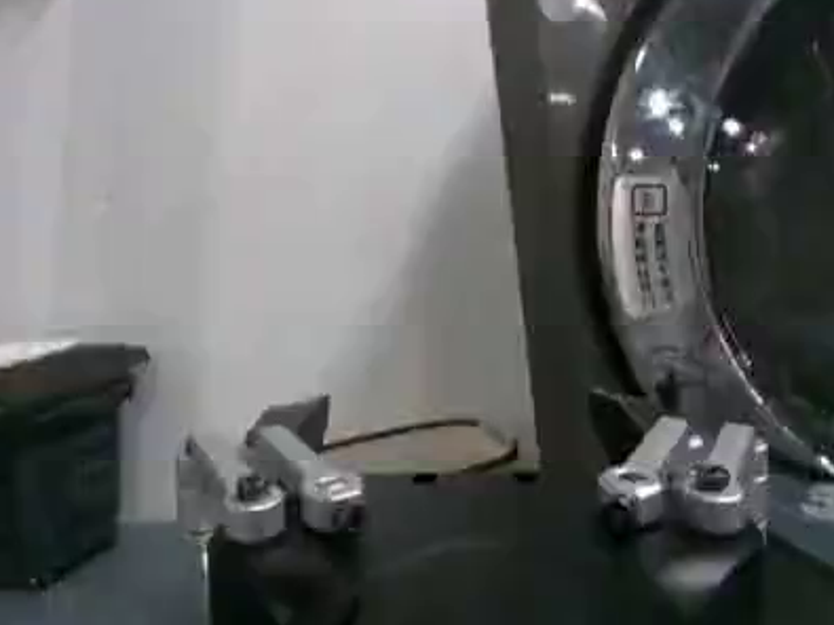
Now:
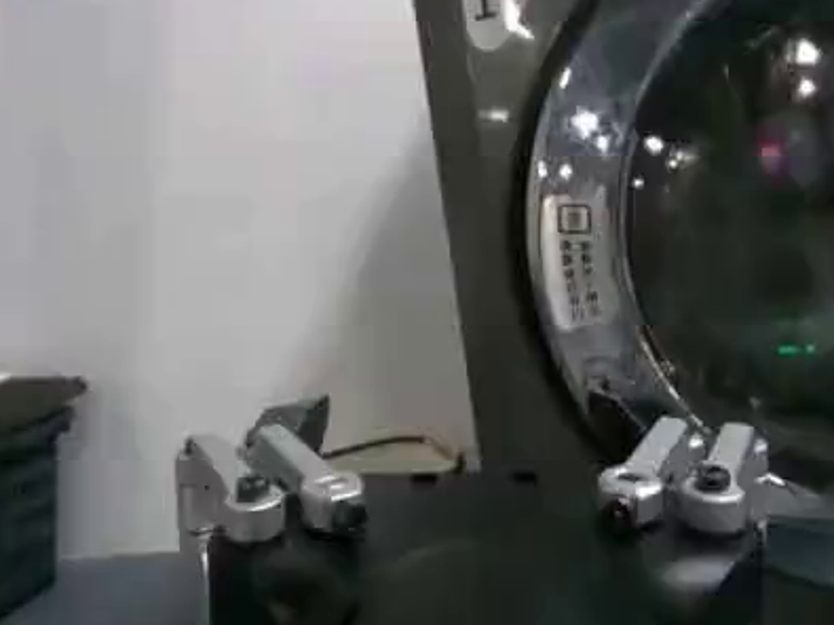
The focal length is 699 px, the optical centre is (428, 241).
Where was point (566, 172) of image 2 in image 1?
[640, 152]
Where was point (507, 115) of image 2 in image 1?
[577, 94]
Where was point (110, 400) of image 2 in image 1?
[174, 368]
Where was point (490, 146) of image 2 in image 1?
[559, 126]
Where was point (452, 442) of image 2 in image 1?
[507, 427]
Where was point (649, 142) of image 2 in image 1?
[727, 124]
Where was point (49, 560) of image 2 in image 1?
[112, 520]
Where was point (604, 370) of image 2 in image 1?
[673, 361]
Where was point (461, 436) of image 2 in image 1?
[519, 420]
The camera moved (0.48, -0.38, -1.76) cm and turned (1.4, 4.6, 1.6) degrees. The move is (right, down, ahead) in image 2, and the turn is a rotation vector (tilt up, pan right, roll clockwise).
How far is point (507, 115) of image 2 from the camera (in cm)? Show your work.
In image 1: (577, 94)
Lens distortion: small
With the camera's turn undone = (577, 94) rotated by (-1.4, -4.6, -1.6) degrees = (515, 110)
Parallax in x = 515 - 507 = 8 px, too small to triangulate
Estimated depth: about 55.9 cm
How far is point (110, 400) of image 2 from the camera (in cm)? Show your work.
In image 1: (174, 368)
Lens distortion: small
With the camera's turn undone = (174, 368) rotated by (-1.4, -4.6, -1.6) degrees = (111, 398)
Parallax in y = 398 - 400 = -2 px, too small to triangulate
Estimated depth: about 157.9 cm
